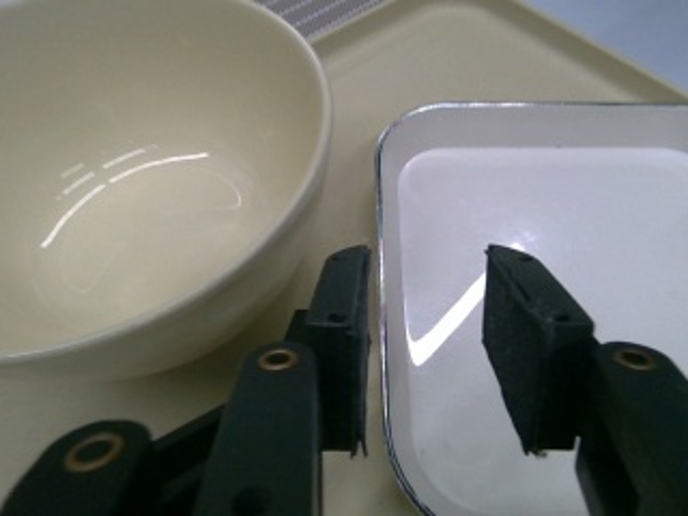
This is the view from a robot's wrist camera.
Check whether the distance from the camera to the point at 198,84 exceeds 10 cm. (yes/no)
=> Yes.
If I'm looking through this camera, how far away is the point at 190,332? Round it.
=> 10 cm.
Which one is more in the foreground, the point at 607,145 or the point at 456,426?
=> The point at 456,426.
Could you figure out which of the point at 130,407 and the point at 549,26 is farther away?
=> The point at 549,26.
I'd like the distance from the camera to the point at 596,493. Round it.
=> 6 cm.
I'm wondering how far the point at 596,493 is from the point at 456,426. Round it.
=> 7 cm.
